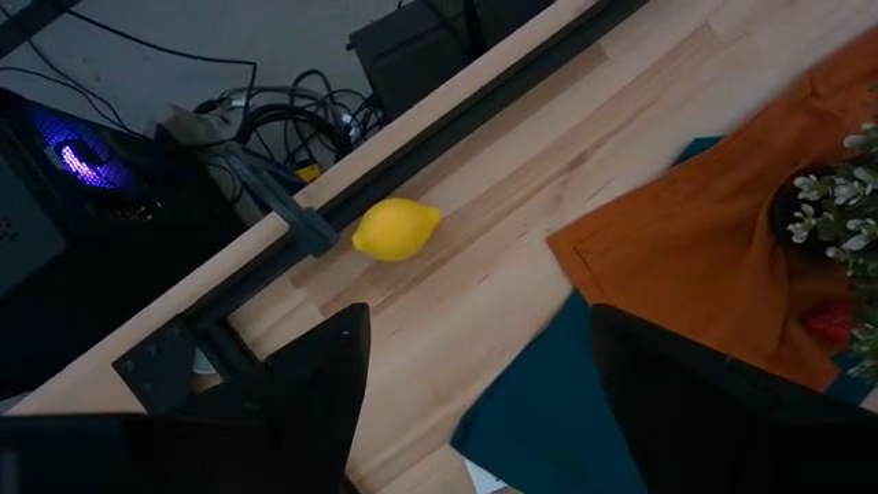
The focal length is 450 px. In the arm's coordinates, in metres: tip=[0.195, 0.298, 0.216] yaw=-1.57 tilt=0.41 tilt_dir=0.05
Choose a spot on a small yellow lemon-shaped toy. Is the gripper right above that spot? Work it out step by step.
Small yellow lemon-shaped toy: pixel (401, 221)
Where the gripper would land: (464, 295)
Offset right in the image: about -0.043 m
Offset up in the image: about 0.051 m
Image right, in the arm's axes = (cos(yaw), sin(yaw)) = (cos(-1.57), sin(-1.57)) = (0.001, -1.000)
Image up, in the arm's axes = (-sin(yaw), cos(yaw)) = (1.000, 0.001)
Move = offset right * image right + offset up * image up = -0.043 * (0.001, -1.000) + 0.051 * (1.000, 0.001) = (0.051, 0.043) m
Target = tip + move = (0.195, 0.298) + (0.051, 0.043) = (0.246, 0.341) m
Length of the move = sqrt(0.051^2 + 0.043^2) = 0.067 m
Lined up (within 0.02 m)? 0.067 >= 0.02, so no
